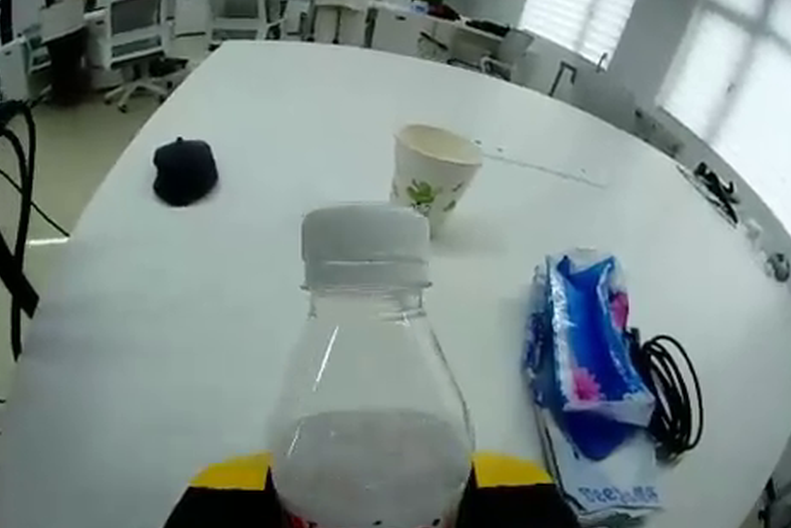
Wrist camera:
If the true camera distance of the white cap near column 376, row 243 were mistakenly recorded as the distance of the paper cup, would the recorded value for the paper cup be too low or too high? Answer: too low
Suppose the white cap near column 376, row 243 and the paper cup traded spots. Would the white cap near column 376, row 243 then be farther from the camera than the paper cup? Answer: yes
